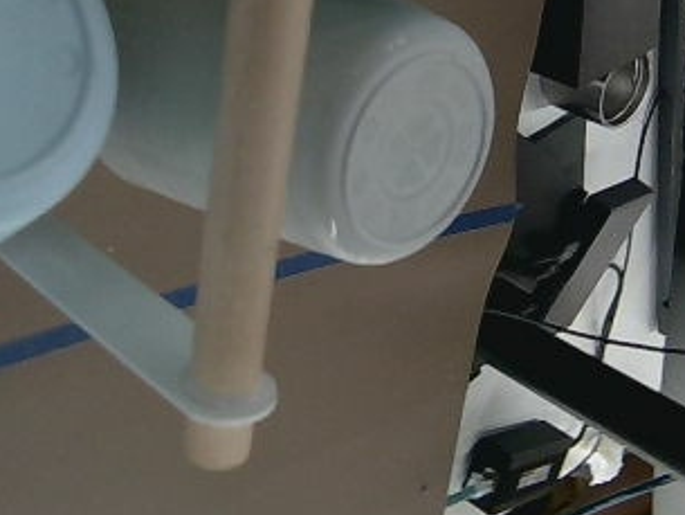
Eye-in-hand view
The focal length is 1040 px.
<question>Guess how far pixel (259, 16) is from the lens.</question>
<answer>About 16.3 cm</answer>
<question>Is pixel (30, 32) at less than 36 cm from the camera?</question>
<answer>Yes</answer>
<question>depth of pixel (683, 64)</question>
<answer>About 79.4 cm</answer>
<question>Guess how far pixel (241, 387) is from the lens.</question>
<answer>About 19.4 cm</answer>
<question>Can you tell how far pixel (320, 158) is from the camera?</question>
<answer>About 20.9 cm</answer>
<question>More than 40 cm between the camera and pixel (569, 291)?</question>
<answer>Yes</answer>
